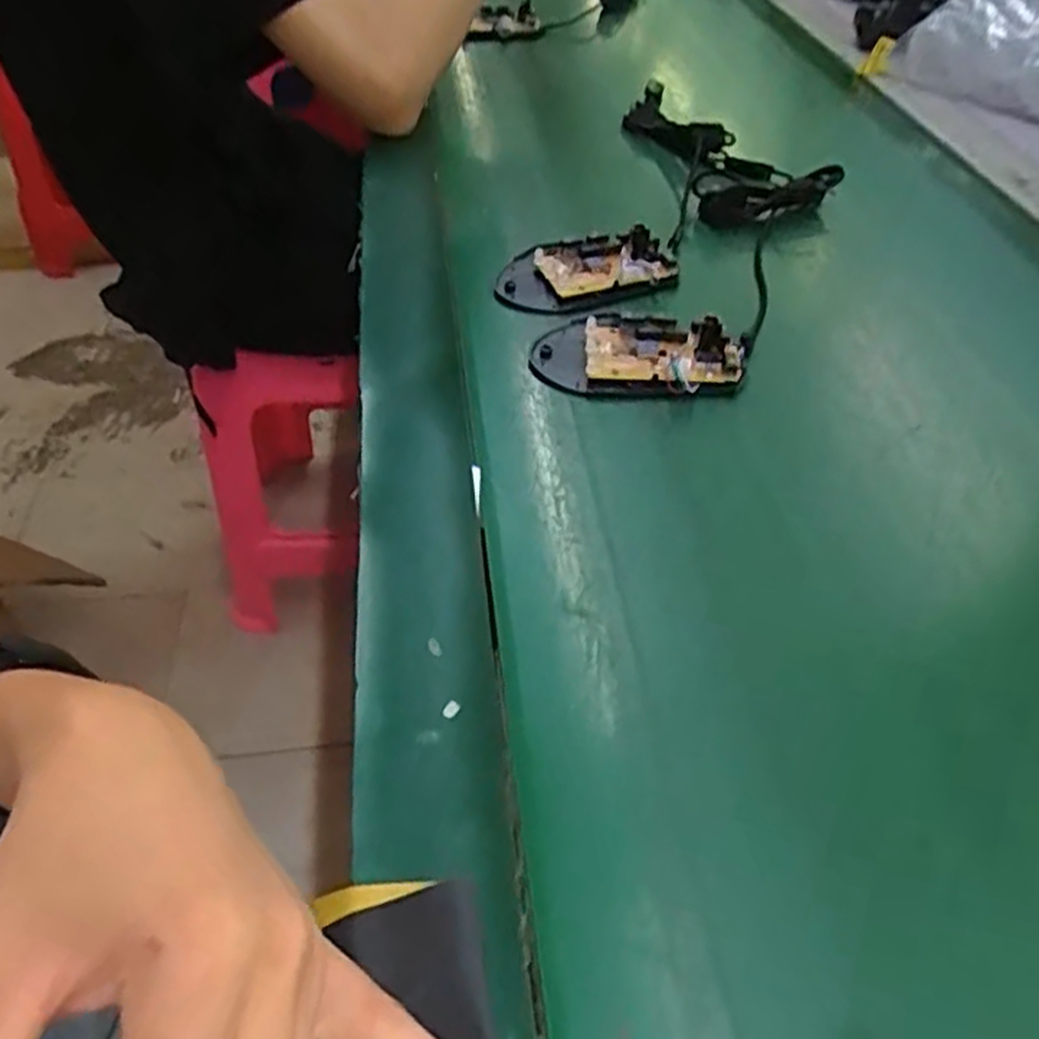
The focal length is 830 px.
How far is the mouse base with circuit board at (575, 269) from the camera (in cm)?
50.3
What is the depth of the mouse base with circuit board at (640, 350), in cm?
44.0
